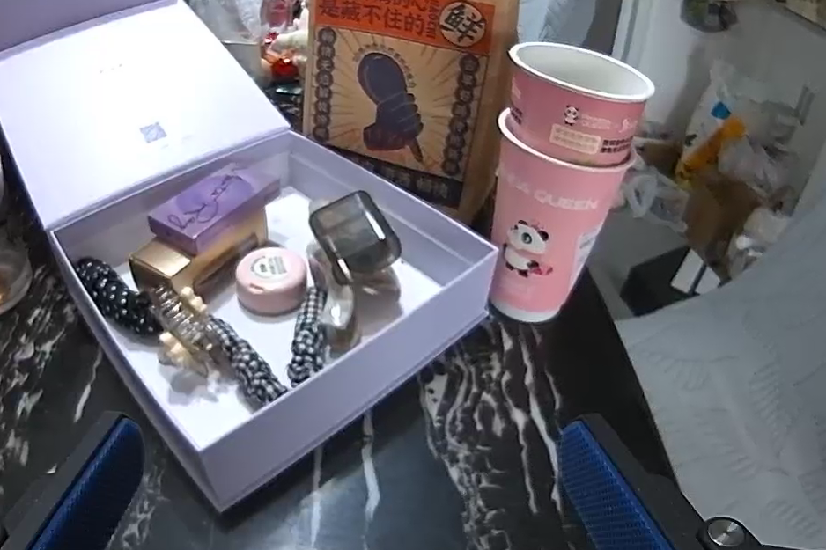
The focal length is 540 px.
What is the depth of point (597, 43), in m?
1.93
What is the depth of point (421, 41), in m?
0.36
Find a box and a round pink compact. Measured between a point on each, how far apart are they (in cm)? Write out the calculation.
Box: pixel (106, 127), depth ≈ 39.6 cm
Round pink compact: pixel (268, 274), depth ≈ 36.0 cm
Offset in the image plane ≈ 18.3 cm
Depth offset = 39.6 − 36.0 = 3.6 cm
Total distance = √(offset in the image plane² + depth offset²) = √(18.3² + 3.6²) = 18.7 cm
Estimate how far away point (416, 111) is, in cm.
39.4
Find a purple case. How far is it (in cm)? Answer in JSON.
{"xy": [204, 210], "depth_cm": 35.9}
